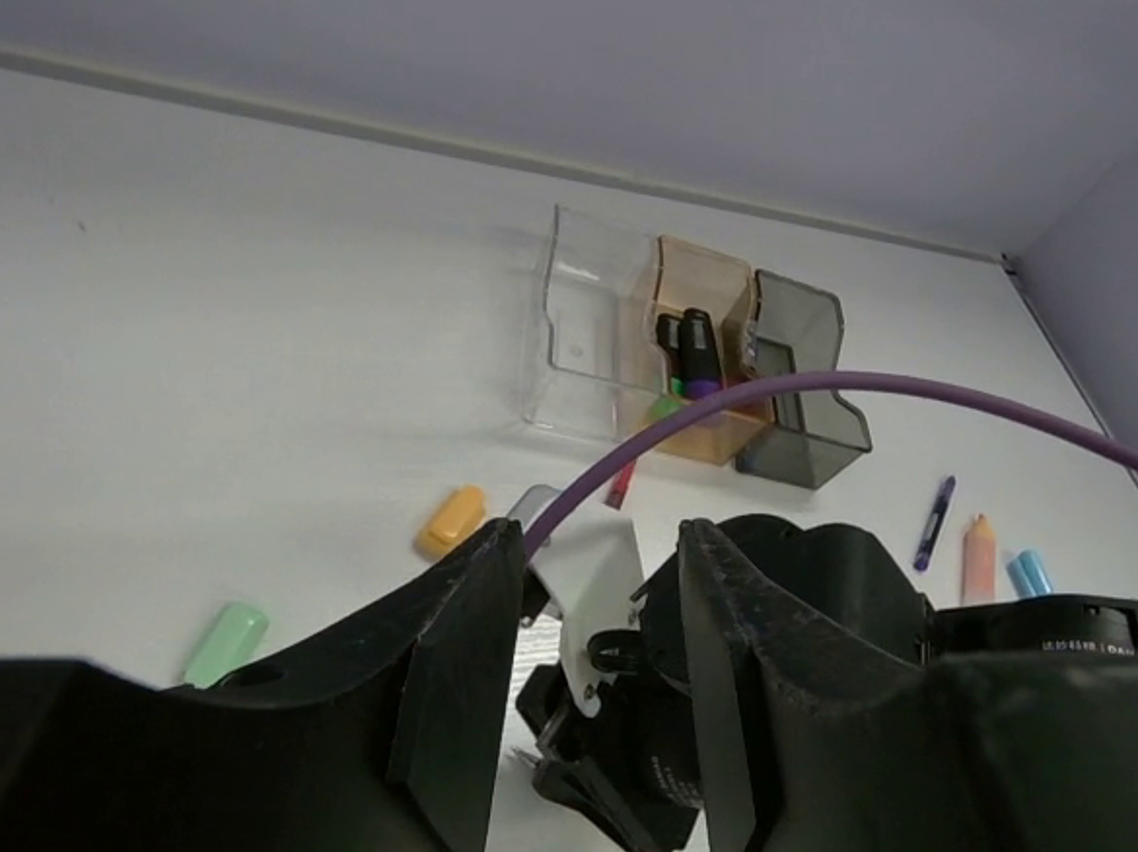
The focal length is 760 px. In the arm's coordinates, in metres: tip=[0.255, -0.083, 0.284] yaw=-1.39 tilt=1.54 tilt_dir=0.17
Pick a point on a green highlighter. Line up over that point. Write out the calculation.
Green highlighter: at (240, 627)
Spot straight below the gripper: (393, 812)
Error right in the image ~ -0.087 m
Error up in the image ~ 0.071 m
Image right, in the arm's axes = (cos(yaw), sin(yaw)) = (cos(-1.39), sin(-1.39)) = (0.180, -0.984)
Image up, in the arm's axes = (-sin(yaw), cos(yaw)) = (0.984, 0.180)
Move = error right * image right + error up * image up = -0.087 * (0.180, -0.984) + 0.071 * (0.984, 0.180) = (0.054, 0.098) m
New position = tip + move = (0.255, -0.083) + (0.054, 0.098) = (0.309, 0.015) m
Distance to move = sqrt(0.054**2 + 0.098**2) = 0.112 m
Lined up before moving (within 0.02 m)? 0.112 >= 0.02, so no
